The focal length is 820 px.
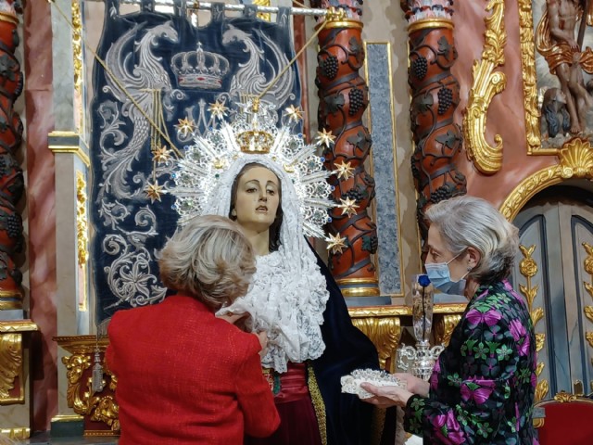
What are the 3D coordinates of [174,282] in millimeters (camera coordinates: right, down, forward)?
(-339, 166, 2285)

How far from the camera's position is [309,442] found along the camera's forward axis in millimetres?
3307

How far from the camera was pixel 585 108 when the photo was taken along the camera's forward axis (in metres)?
5.66

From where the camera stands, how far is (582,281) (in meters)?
5.70

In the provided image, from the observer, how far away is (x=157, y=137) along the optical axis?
167 inches

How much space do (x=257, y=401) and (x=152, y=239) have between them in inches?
80.1

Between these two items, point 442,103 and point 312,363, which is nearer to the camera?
point 312,363

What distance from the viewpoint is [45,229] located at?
4.93 metres

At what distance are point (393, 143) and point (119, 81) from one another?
195 cm

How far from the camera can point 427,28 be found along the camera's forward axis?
17.3 ft

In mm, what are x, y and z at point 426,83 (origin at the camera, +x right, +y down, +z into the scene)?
(833, -886, 5254)

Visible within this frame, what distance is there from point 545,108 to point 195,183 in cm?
294

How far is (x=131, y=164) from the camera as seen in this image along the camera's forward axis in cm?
420

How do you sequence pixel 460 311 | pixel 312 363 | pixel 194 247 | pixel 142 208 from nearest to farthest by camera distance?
pixel 194 247 → pixel 312 363 → pixel 142 208 → pixel 460 311

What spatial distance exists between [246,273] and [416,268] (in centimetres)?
321

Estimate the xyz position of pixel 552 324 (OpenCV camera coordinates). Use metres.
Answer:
(1.77, 0.70, 5.66)

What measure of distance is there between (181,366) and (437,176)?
10.9 feet

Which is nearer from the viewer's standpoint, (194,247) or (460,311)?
(194,247)

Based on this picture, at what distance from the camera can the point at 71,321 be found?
4430mm

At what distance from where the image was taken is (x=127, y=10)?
14.9ft

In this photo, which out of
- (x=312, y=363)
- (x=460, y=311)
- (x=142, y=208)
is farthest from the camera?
(x=460, y=311)

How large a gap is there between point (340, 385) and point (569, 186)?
123 inches

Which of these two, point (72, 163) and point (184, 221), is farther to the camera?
point (72, 163)
